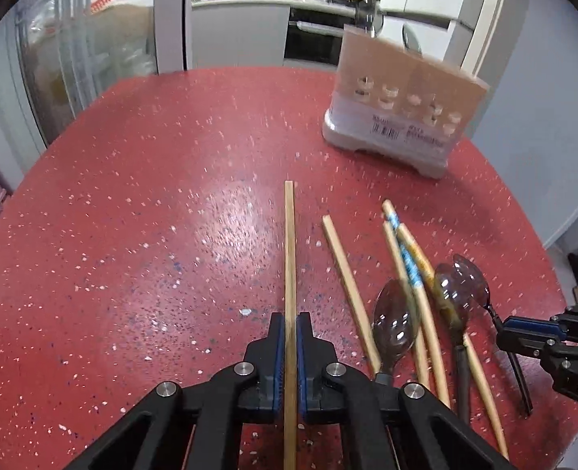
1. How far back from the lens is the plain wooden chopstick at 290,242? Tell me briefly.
Its depth is about 0.161 m.
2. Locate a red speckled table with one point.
147,222
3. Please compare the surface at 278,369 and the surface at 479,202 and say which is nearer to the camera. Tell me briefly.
The surface at 278,369, by the look of it.
